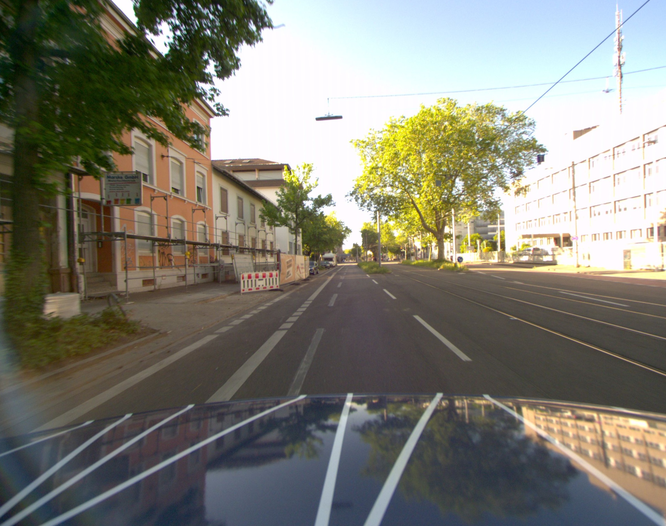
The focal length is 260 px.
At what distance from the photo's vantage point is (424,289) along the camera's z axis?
12844 millimetres

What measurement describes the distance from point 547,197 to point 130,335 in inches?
3082

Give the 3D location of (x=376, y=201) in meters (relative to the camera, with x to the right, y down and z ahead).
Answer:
(6.07, -8.35, 35.72)

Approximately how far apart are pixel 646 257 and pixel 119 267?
31.3 meters

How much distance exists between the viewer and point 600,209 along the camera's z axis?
154 ft

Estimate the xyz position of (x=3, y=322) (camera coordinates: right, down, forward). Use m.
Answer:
(-5.66, 1.03, 5.00)

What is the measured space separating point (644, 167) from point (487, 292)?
52.1 m

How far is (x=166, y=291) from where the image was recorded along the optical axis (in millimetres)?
13606

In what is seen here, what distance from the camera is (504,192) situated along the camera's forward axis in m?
30.2

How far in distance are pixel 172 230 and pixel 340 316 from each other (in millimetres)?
11826

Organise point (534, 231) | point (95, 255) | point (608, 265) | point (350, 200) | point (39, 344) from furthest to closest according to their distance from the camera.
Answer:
point (534, 231) > point (350, 200) > point (608, 265) > point (95, 255) > point (39, 344)

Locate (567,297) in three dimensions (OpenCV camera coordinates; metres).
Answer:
(8.45, 1.25, 8.95)

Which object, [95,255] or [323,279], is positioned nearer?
[95,255]

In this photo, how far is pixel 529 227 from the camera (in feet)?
215

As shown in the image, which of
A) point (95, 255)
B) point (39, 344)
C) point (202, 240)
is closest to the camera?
point (39, 344)

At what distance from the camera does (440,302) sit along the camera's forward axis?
359 inches

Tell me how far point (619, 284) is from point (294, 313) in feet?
51.2

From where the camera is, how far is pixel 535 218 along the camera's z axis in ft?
208

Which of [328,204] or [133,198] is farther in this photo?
[328,204]

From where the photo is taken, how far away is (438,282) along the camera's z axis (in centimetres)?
1564

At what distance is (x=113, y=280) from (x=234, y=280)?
32.1 feet

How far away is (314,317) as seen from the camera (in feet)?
25.3

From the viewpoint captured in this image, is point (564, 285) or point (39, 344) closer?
point (39, 344)
